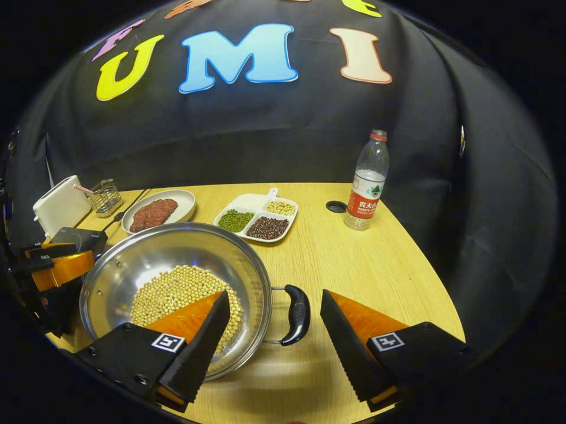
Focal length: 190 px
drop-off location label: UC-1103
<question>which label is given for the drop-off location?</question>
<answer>UC-1103</answer>
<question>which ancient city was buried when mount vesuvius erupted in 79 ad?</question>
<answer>Pompeii was buried by the eruption, along with nearby towns like Herculaneum.</answer>
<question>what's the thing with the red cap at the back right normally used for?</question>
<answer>It's a bottle, normally used for holding something to drink.</answer>
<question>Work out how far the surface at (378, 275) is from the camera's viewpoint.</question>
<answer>Approximately 27.2 cm.</answer>
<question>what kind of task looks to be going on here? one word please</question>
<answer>cooking</answer>
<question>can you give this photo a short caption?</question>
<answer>robot gripper over a tabletop cooking setup</answer>
